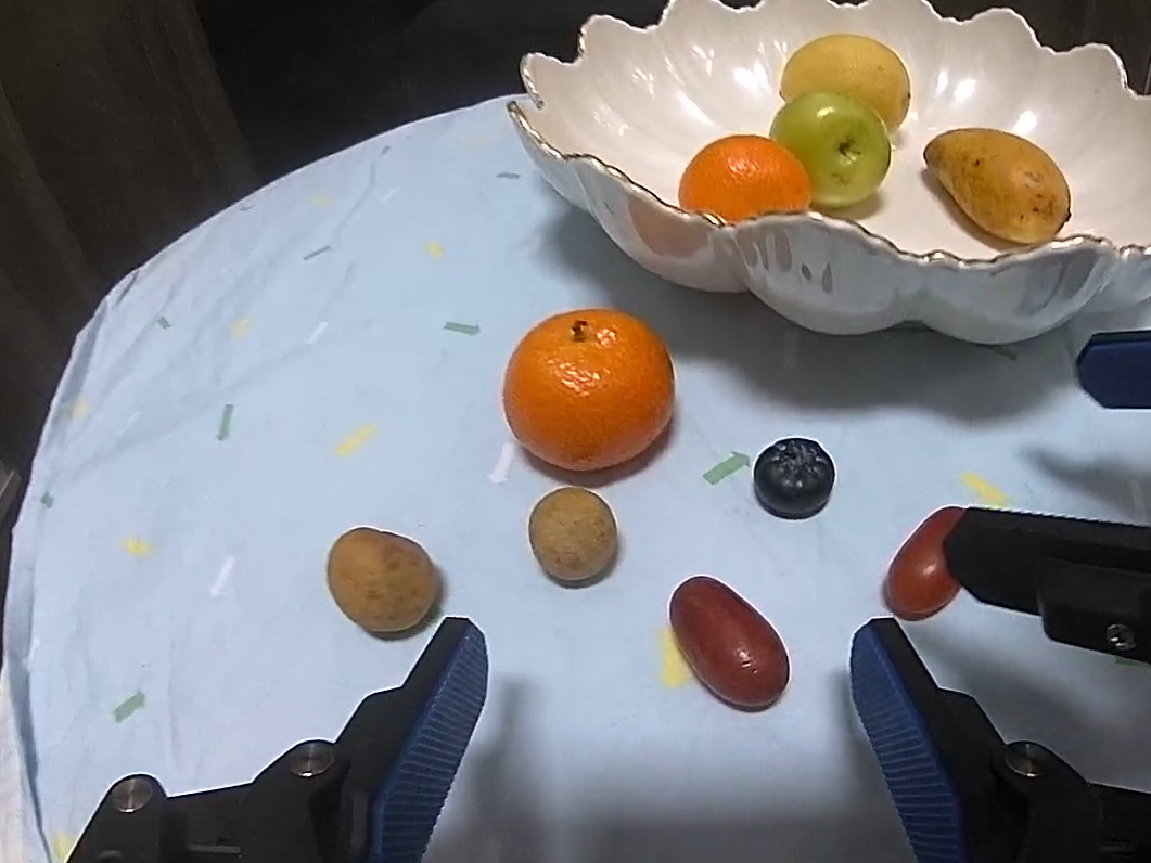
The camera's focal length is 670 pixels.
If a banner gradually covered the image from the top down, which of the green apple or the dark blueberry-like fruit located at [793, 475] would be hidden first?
the green apple
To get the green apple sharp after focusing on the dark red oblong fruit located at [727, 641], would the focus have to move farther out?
yes
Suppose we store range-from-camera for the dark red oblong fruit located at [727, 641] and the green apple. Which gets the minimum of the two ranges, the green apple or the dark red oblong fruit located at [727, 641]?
the dark red oblong fruit
